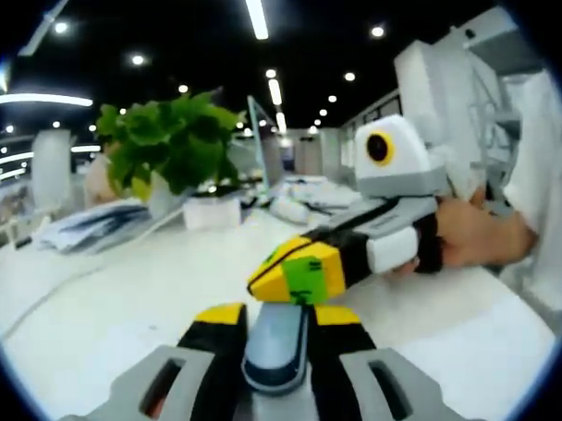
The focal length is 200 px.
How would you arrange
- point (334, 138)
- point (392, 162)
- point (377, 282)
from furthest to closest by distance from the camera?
point (334, 138), point (377, 282), point (392, 162)

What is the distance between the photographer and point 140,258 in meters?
0.21

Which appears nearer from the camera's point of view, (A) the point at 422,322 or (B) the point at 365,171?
(A) the point at 422,322

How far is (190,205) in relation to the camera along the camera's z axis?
30.4 centimetres

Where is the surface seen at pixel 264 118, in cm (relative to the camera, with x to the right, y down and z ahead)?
(-4.8, -26.9, 53.5)

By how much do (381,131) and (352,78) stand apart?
405.9 centimetres

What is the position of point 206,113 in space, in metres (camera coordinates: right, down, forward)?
(-0.142, -0.185, 0.325)

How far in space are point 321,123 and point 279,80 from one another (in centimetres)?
242.7

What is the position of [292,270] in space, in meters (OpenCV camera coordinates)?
(0.005, 0.029, 0.092)

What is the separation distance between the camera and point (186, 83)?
3.12m

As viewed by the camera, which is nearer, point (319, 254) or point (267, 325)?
point (267, 325)

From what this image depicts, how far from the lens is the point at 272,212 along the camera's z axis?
0.39 metres

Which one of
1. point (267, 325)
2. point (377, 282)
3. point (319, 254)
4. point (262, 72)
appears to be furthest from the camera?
point (262, 72)

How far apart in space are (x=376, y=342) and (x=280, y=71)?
166.95 inches

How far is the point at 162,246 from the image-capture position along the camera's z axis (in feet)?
0.80

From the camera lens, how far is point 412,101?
1.94 metres

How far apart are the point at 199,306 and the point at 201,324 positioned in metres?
0.06

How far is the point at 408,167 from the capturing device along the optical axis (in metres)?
0.12

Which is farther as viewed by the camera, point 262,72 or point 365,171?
point 262,72

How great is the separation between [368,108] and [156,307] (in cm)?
586.8

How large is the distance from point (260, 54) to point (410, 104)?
2.51m

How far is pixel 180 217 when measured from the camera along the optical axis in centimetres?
40.6

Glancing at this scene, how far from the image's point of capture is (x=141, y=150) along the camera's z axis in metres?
0.27
